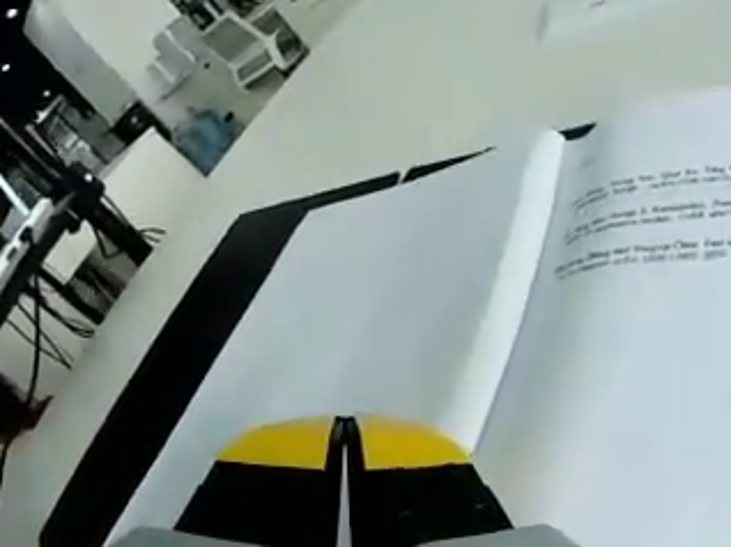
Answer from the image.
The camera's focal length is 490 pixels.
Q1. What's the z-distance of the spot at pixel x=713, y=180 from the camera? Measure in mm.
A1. 120mm or so.

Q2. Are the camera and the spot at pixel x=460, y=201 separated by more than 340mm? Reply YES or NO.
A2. NO.

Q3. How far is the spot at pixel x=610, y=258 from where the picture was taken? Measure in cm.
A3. Its depth is about 13.3cm.

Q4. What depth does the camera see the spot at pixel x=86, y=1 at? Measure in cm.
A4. 332.5cm, roughly.

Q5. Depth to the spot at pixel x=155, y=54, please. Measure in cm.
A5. 372.8cm from the camera.

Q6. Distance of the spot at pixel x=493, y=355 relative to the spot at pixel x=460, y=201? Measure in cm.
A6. About 8.7cm apart.

